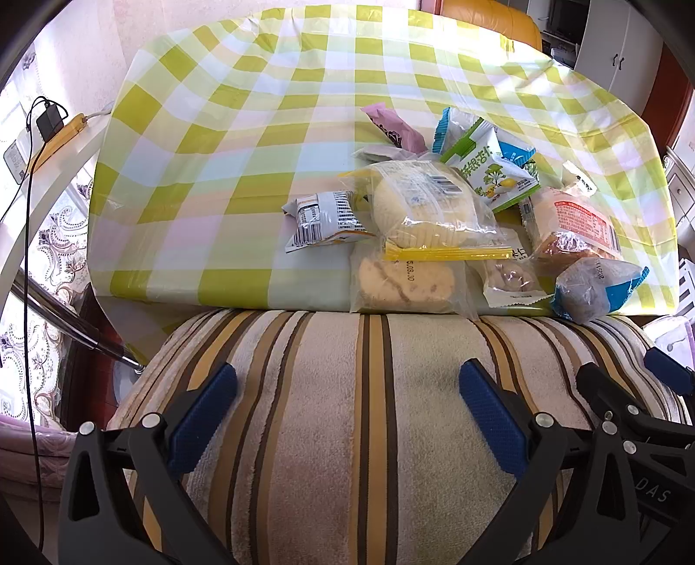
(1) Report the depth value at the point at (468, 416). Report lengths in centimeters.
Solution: 9.0
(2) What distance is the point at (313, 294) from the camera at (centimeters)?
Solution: 17.4
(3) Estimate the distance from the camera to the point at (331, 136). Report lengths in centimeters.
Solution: 27.0
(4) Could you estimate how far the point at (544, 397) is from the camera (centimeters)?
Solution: 9.4
